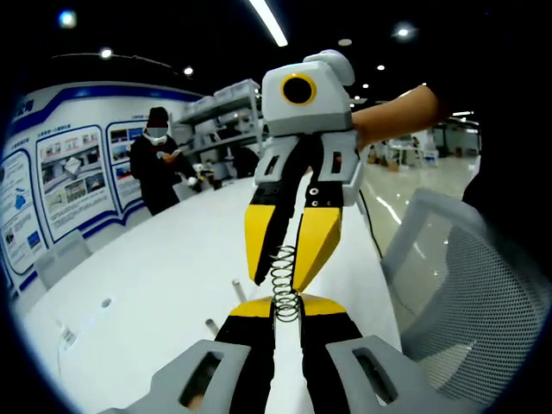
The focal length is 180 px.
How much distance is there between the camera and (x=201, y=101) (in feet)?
7.063

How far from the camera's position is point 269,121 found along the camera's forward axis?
147mm

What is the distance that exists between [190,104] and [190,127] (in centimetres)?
47.1

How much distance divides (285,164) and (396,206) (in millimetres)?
2786

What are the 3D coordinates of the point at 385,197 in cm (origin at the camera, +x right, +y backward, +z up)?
(175.2, -270.6, 21.8)

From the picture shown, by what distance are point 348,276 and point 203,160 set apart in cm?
301.1

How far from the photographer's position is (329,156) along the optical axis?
126 mm

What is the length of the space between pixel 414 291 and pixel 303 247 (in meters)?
0.247

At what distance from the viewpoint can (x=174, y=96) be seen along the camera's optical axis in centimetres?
218.3

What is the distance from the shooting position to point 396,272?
263 mm

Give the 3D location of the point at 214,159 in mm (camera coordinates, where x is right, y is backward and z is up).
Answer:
(-1176, -2965, 892)

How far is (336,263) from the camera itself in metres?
0.342

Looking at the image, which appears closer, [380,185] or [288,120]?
[288,120]

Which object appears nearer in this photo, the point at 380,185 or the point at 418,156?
the point at 380,185

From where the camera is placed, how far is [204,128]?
2890 millimetres

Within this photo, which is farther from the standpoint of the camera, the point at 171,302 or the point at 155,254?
the point at 155,254

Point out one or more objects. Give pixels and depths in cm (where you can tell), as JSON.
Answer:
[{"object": "metal pin", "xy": [239, 290], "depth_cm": 25.2}, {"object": "spring", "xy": [284, 280]}]

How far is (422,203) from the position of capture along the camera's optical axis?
241 mm
